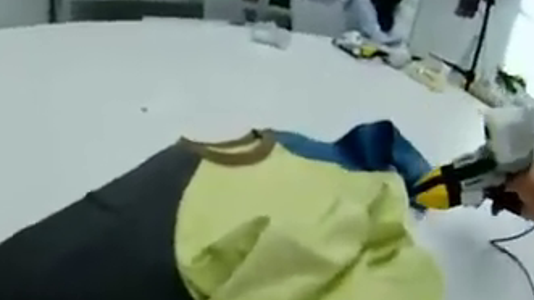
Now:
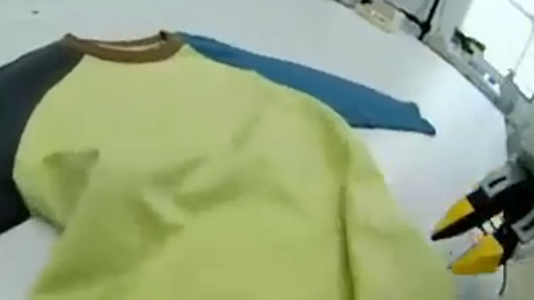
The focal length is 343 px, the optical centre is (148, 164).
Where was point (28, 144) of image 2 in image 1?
[182, 240]
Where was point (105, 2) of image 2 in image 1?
[200, 96]
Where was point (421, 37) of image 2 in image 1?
[467, 87]
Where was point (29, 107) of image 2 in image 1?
[173, 208]
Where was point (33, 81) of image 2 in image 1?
[168, 183]
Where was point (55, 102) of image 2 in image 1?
[192, 202]
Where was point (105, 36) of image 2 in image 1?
[206, 132]
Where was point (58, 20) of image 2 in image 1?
[167, 117]
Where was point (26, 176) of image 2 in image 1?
[190, 269]
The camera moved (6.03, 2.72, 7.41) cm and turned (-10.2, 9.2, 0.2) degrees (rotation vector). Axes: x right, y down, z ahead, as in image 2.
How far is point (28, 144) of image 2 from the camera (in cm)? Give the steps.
In image 1: (182, 240)
Lens distortion: too large to triangulate
Estimated depth ≈ 21.4 cm
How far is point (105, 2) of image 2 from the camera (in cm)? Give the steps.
In image 1: (200, 96)
Lens distortion: too large to triangulate
Estimated depth ≈ 45.9 cm
